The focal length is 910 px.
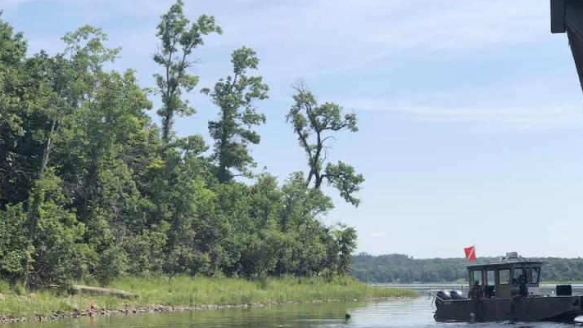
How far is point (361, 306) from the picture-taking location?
7019 cm

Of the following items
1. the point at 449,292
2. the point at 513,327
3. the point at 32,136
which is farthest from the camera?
the point at 32,136

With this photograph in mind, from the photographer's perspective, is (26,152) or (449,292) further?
(26,152)

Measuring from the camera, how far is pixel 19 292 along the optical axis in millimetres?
48915

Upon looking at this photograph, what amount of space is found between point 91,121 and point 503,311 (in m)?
31.4

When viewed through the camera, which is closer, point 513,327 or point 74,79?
point 513,327

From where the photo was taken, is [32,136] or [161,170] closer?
[32,136]

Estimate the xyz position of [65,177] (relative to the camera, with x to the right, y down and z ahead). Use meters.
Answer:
(-14.99, 0.88, 60.65)

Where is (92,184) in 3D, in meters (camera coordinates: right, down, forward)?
(-13.36, 1.38, 61.40)

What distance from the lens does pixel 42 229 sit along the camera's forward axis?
5345 centimetres

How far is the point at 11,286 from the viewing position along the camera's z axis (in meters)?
49.5

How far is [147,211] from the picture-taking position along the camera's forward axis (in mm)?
71565

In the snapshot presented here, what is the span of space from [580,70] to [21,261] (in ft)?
119

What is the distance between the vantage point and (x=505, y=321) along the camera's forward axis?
41136 millimetres

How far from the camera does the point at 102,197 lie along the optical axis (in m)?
62.1

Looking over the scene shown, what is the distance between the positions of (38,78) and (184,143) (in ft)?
70.3

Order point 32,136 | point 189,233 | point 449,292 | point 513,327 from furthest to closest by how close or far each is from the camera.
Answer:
point 189,233
point 32,136
point 449,292
point 513,327

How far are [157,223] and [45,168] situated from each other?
18.3 metres

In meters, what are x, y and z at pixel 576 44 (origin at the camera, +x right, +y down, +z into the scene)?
(7.54, -3.16, 23.99)

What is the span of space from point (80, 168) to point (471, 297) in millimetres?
29311

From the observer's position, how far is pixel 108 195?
2454 inches

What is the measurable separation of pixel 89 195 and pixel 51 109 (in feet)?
24.8

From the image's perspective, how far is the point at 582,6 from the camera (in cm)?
2114
